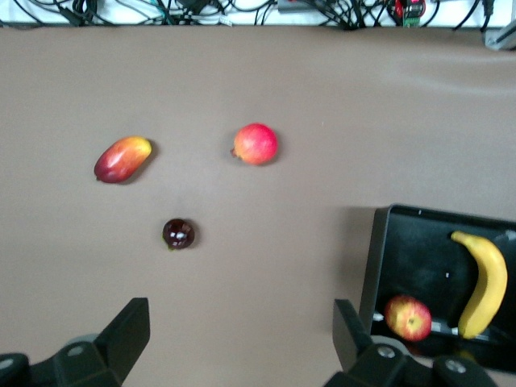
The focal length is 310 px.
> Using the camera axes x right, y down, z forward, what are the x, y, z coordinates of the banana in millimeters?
392, 185, 541
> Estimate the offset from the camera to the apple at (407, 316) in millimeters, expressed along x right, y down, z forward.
250, 203, 528
